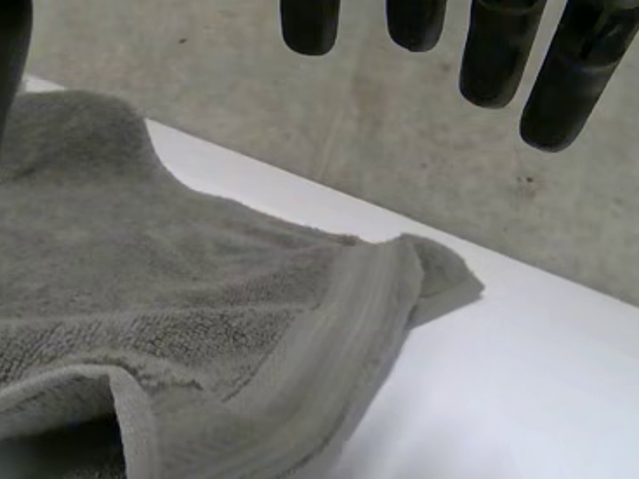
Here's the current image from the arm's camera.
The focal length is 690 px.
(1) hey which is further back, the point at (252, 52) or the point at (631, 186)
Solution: The point at (252, 52)
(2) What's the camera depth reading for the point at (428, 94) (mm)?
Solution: 705 millimetres
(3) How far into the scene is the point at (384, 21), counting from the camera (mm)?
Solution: 710 millimetres
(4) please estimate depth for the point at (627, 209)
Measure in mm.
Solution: 648 millimetres
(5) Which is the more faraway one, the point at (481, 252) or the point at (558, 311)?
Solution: The point at (481, 252)
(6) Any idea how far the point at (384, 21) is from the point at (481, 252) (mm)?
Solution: 251 millimetres
